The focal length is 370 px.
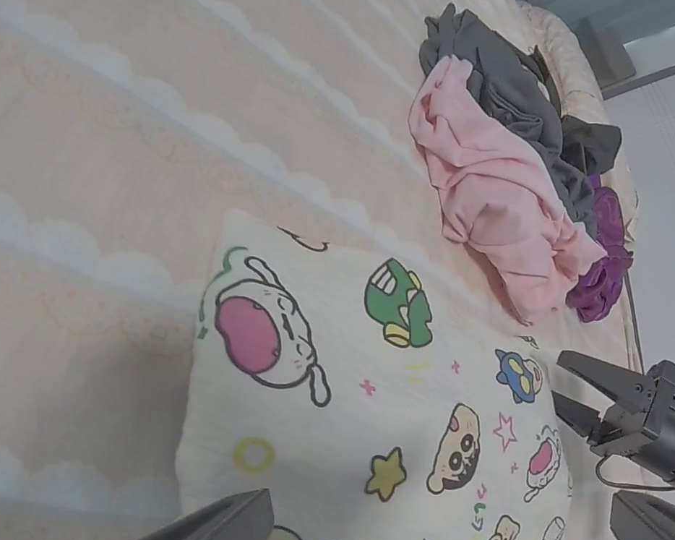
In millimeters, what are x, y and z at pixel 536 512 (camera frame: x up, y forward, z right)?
(-164, 195, 127)

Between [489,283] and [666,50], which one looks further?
[666,50]

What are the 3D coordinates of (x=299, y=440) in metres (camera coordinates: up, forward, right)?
(-0.057, 0.122, -0.015)

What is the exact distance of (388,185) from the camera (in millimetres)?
251

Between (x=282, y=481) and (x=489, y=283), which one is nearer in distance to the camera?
(x=282, y=481)

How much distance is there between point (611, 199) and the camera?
38.8 cm

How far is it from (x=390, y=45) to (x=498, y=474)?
34.3 centimetres

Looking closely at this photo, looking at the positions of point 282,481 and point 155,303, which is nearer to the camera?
point 282,481

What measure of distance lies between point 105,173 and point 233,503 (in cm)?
12.6

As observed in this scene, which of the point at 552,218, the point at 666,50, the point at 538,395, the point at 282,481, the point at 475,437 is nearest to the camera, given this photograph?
the point at 282,481

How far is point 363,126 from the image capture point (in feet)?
0.817

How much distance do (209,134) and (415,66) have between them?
23.6 cm

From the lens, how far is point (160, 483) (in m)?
0.120

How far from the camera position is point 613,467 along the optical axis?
44.1 cm

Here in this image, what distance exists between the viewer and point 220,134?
17.7 cm

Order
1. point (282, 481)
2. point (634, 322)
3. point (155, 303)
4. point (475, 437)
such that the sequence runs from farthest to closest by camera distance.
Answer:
point (634, 322), point (475, 437), point (155, 303), point (282, 481)

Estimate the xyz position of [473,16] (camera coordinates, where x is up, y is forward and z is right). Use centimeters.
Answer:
(31.4, 39.3, 14.5)

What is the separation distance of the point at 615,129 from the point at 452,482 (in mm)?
567

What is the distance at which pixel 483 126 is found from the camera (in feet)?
0.974

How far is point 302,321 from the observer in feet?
0.488

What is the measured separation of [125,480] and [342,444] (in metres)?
0.077

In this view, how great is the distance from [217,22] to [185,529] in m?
0.226

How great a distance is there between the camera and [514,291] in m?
0.290
